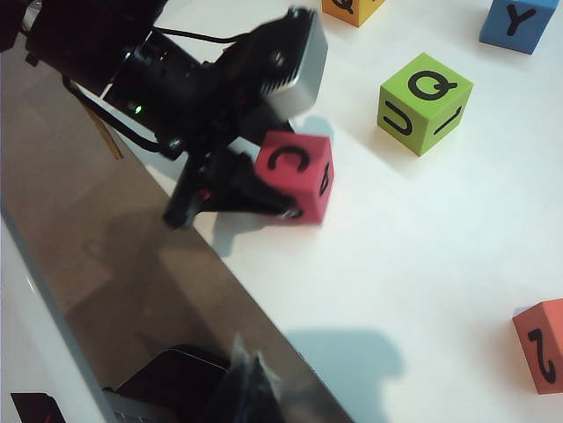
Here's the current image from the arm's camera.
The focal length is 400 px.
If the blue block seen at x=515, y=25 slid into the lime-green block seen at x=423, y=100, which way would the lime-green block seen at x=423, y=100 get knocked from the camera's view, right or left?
left
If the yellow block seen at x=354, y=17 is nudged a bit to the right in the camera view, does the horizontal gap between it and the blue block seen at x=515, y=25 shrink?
yes
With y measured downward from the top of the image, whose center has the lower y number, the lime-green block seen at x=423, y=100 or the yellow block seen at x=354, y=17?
the yellow block
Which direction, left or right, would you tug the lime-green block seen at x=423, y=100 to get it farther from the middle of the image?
right
